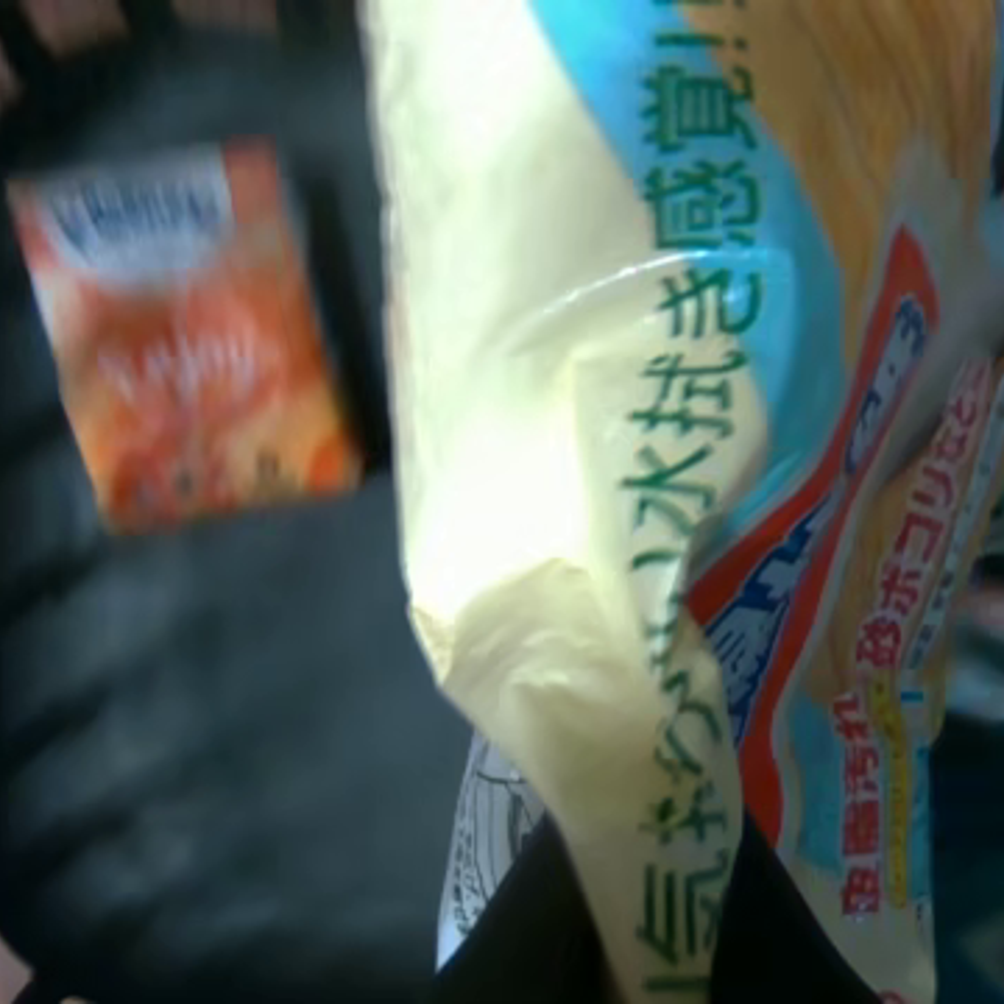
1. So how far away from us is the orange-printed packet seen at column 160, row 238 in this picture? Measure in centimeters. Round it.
18 cm
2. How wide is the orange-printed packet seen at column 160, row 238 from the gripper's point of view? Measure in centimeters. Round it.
5 cm
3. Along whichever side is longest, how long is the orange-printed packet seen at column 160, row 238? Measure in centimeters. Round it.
7 cm
